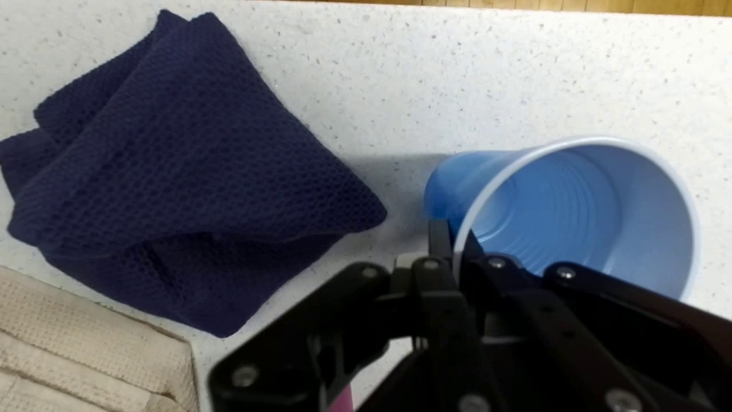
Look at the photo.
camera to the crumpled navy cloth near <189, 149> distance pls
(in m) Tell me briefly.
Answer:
The crumpled navy cloth near <189, 149> sits 0.224 m from the camera.
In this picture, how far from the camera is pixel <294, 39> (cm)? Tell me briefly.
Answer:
From where the picture was taken, pixel <294, 39> is about 26.5 cm away.
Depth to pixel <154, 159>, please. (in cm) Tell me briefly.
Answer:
Pixel <154, 159> has a depth from the camera of 21.9 cm.
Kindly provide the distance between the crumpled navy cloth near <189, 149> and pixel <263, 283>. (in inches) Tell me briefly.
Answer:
Taking depth into account, the crumpled navy cloth near <189, 149> and pixel <263, 283> are 4.2 in apart.
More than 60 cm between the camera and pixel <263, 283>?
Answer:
No.
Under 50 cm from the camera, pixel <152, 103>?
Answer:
Yes.
